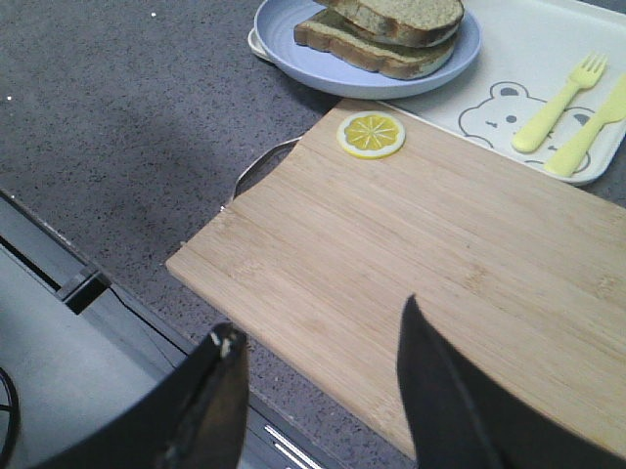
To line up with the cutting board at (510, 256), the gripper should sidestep right.
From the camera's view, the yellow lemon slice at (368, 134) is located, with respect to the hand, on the right.
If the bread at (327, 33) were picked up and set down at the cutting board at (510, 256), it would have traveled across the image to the right.
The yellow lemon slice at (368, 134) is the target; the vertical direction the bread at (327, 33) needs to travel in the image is down.
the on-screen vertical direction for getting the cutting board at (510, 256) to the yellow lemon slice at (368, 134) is up
